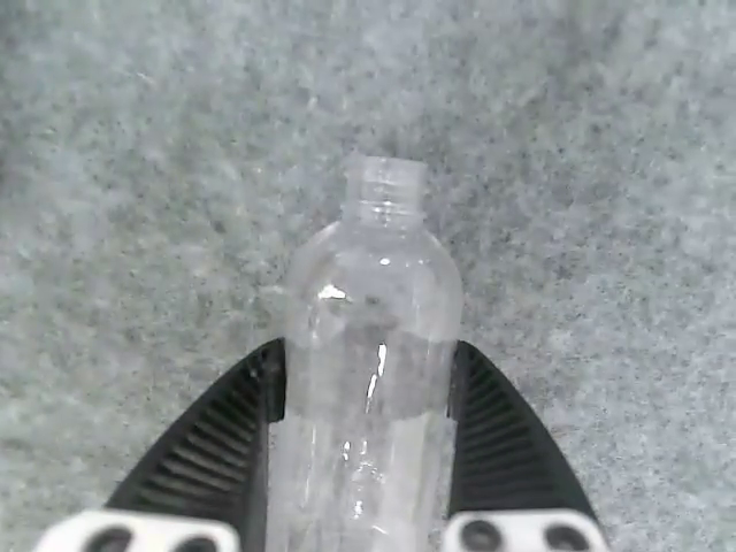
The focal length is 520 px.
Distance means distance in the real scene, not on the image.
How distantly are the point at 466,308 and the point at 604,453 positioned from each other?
0.070 metres

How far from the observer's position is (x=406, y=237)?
134 millimetres

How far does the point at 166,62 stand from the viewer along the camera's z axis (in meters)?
0.127

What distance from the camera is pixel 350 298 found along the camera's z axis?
0.134 metres

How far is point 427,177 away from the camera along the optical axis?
0.459 ft

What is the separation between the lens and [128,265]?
0.450 ft

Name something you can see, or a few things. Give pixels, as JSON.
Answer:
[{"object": "clear bottle", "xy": [374, 288]}]

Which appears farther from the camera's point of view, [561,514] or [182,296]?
[182,296]

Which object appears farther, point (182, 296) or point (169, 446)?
point (182, 296)

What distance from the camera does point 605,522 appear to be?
0.570 feet

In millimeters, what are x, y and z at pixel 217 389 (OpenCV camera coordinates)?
(-34, 24, 111)

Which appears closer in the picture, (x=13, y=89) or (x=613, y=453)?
(x=13, y=89)

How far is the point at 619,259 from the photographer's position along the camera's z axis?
151 millimetres

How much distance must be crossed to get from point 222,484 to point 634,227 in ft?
0.417

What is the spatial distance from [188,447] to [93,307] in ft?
0.215

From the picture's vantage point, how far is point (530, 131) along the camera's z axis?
140 mm

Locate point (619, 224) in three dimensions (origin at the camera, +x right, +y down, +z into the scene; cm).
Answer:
(6.9, -1.5, 14.9)

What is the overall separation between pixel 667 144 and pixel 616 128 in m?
0.016
